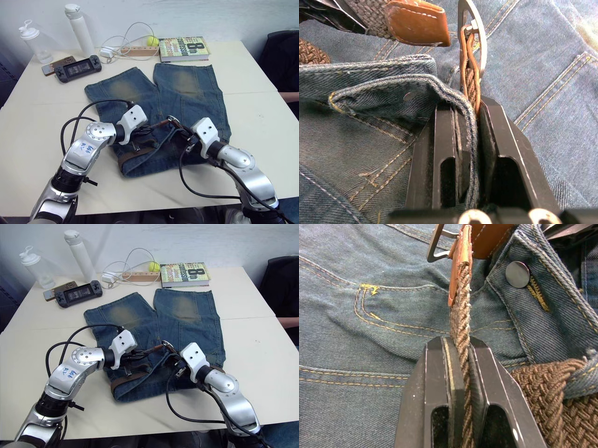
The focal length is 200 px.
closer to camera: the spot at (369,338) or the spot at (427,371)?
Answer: spot at (427,371)
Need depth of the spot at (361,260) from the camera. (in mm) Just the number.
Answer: 177
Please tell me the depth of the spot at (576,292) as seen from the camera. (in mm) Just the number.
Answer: 87
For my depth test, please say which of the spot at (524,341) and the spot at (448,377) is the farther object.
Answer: spot at (524,341)
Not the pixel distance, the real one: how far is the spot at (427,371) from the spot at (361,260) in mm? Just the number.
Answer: 156
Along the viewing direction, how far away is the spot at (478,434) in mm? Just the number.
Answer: 63
